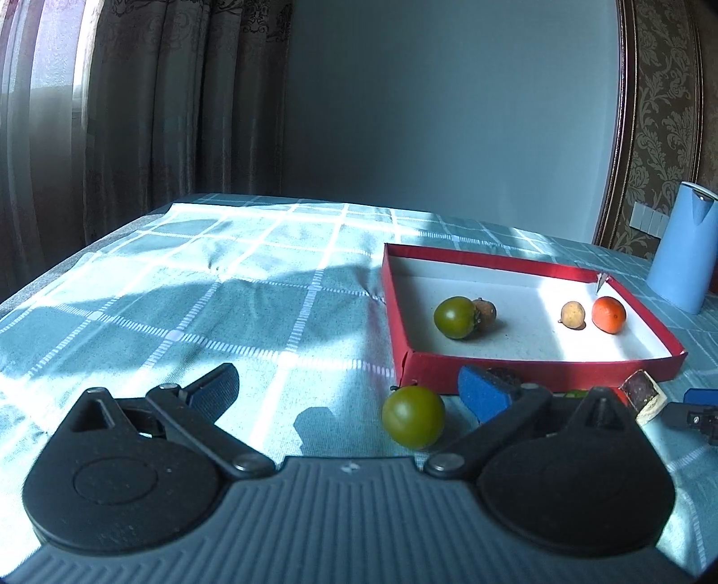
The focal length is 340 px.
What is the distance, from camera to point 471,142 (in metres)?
1.02

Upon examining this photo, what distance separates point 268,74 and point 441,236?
39.97 inches

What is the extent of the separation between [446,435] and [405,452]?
0.03 m

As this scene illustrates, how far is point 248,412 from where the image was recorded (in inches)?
6.92

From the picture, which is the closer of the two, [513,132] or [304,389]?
[304,389]

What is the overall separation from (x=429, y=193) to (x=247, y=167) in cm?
66.5

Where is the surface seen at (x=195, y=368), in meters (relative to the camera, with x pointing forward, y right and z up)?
(0.200, -0.102, -0.055)

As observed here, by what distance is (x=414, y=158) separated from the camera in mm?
1111

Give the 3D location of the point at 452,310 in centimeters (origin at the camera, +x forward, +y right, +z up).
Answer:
(25.0, 7.9, -2.0)

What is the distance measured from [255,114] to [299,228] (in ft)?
2.69

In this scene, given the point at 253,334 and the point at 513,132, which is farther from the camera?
the point at 513,132

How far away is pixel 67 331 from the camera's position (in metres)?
0.20

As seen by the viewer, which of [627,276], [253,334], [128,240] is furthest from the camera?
[627,276]

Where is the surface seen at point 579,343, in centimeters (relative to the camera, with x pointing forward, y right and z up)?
(26.8, 22.5, -5.8)

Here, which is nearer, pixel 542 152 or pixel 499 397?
pixel 499 397

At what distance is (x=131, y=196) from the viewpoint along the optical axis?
0.70 metres

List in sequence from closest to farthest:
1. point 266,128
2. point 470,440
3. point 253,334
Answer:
point 470,440 → point 253,334 → point 266,128

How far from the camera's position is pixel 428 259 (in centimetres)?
35.6

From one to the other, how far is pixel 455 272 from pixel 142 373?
0.32m

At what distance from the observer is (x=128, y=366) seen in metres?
0.19

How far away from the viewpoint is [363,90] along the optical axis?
106.5 cm

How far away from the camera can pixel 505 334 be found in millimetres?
272

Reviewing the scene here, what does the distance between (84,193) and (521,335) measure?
794mm
